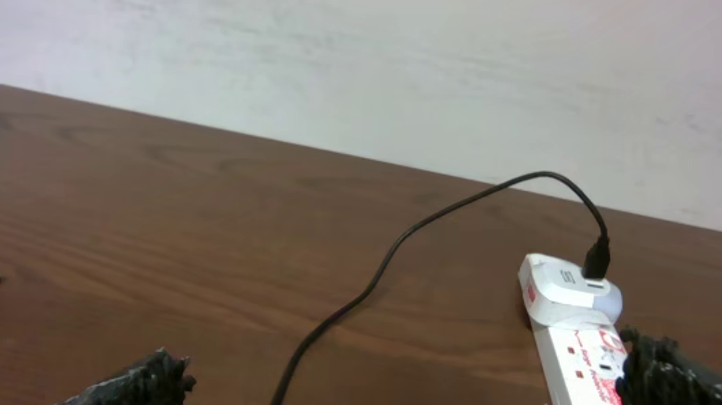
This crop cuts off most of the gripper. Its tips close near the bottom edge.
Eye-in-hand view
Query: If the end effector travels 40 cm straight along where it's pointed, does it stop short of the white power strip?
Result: No.
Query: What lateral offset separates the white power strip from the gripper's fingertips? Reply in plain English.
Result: The left/right displacement of the white power strip relative to the tool tip is 13.3 cm to the right.
